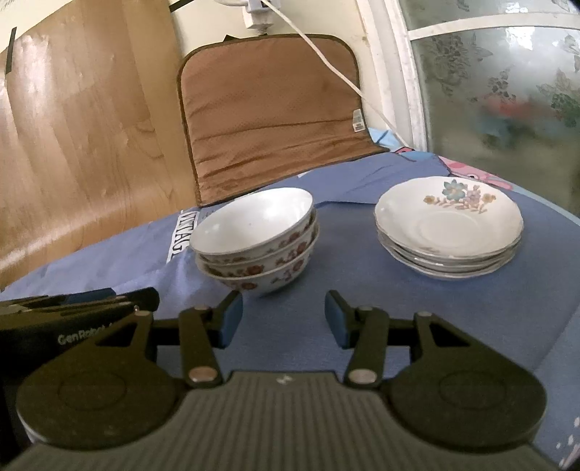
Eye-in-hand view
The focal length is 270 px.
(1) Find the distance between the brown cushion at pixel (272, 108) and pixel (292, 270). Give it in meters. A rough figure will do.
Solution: I get 0.40 m.
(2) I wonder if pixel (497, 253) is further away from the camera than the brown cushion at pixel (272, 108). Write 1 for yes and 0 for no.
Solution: 0
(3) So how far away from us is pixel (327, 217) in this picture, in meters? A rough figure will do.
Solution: The camera is 0.26 m from pixel (327, 217).
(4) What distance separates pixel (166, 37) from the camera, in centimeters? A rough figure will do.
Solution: Maybe 37 cm.
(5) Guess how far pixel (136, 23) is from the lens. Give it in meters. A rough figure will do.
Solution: 0.34 m from the camera.
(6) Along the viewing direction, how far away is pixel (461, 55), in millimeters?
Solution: The depth is 320 mm.
